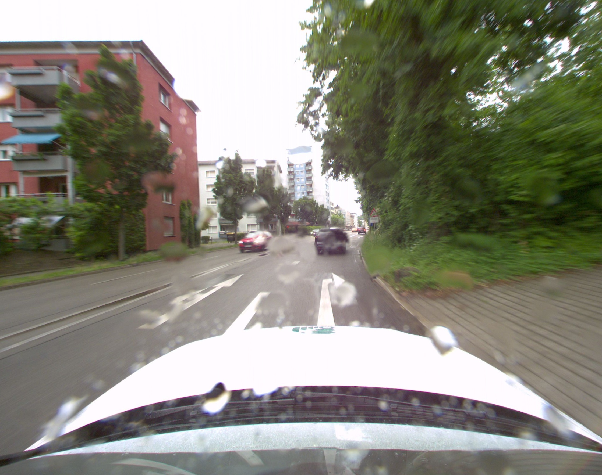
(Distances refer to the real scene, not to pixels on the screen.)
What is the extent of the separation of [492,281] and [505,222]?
1818 mm

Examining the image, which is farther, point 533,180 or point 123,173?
point 123,173

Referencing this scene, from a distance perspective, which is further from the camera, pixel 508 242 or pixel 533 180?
pixel 508 242

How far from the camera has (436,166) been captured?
6798 millimetres

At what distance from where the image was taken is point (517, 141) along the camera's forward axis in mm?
5544

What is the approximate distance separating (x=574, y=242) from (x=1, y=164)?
30691 mm

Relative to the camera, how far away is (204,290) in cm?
681

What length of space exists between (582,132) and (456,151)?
235 centimetres

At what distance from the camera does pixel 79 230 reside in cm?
1545

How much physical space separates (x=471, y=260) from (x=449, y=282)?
35.7 inches

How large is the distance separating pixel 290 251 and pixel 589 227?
13.6 m

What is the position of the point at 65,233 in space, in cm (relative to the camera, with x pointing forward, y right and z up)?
(1916, -1675, 33)

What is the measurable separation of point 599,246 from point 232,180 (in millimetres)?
26752

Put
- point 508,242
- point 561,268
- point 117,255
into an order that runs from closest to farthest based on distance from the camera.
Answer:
1. point 561,268
2. point 508,242
3. point 117,255

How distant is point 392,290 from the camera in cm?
614

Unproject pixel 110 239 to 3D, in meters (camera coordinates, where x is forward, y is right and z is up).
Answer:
(16.32, -11.56, -0.11)

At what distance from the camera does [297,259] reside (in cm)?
1288

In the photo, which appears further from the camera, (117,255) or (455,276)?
(117,255)

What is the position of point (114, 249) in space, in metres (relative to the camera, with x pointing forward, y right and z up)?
(16.77, -11.66, -0.70)

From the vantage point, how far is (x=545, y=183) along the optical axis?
565 cm

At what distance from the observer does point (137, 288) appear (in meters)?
7.50

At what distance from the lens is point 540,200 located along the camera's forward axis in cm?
591

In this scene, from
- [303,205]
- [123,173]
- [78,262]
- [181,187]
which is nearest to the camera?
[123,173]
